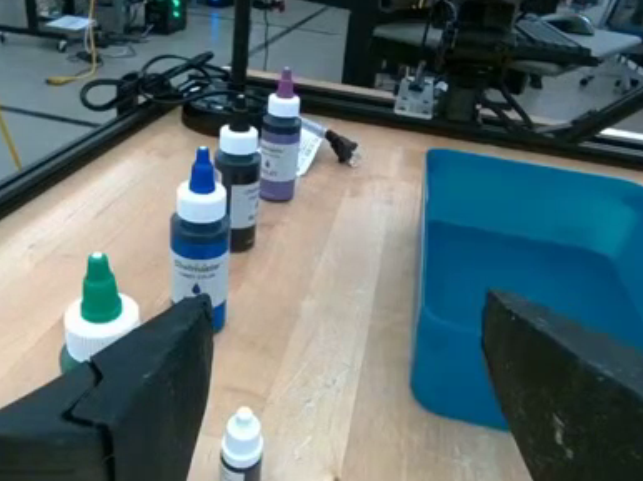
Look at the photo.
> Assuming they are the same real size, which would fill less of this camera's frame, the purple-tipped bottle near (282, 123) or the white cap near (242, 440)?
the purple-tipped bottle
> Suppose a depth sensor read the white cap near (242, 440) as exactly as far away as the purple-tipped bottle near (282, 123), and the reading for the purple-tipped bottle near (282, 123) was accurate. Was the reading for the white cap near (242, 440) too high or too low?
too high
